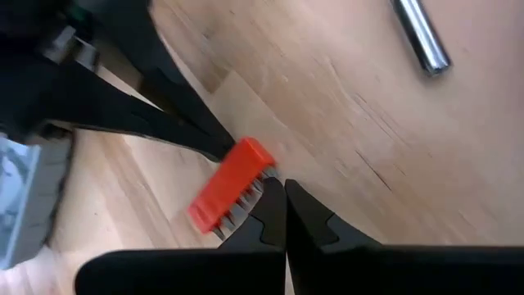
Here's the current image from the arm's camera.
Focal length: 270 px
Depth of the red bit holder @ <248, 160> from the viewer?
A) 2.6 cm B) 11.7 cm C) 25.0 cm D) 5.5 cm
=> B
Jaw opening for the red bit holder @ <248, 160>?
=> 1.6 cm
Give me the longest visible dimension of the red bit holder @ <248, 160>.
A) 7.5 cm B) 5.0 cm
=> B
